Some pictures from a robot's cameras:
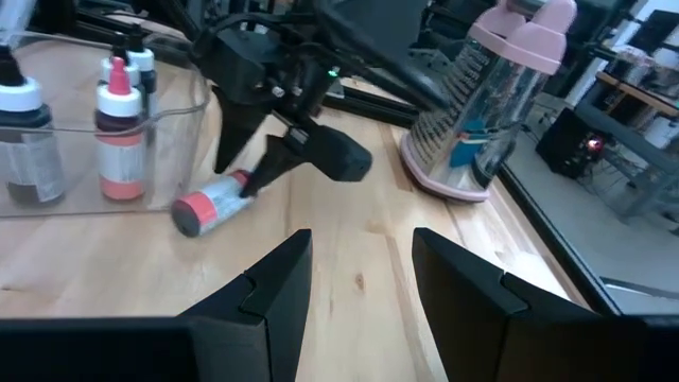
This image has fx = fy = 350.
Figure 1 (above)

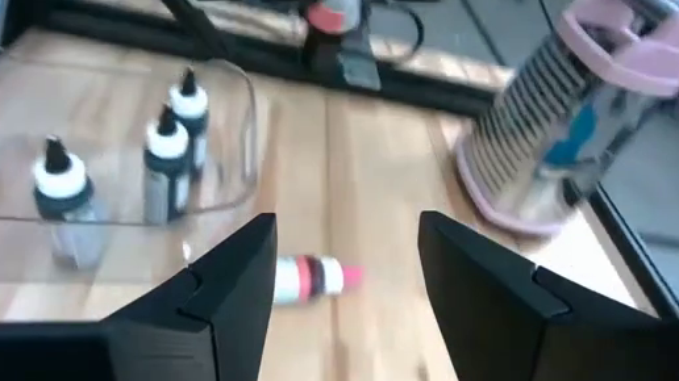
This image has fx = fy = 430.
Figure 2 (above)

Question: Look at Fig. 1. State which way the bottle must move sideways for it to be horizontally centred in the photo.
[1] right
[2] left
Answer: [1]

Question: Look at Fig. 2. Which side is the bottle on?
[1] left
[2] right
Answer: [1]

